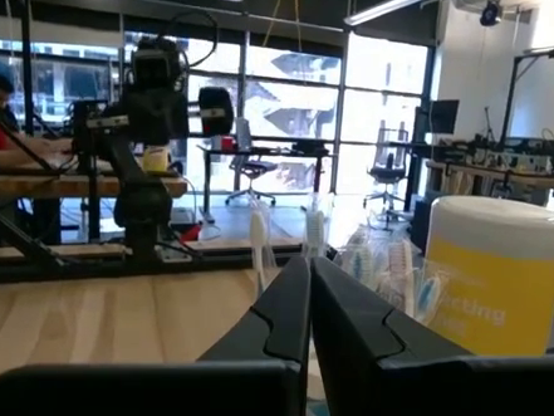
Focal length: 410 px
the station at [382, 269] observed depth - 1.0 ft
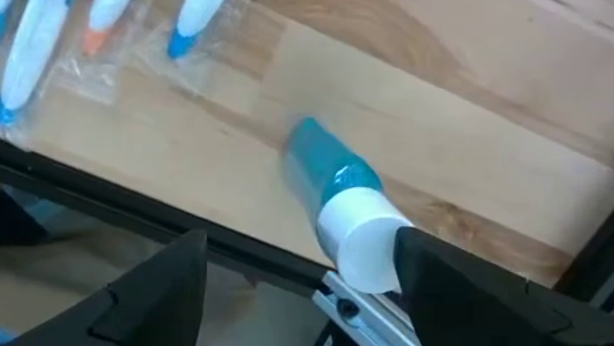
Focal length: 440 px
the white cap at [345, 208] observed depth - 0.4 ft
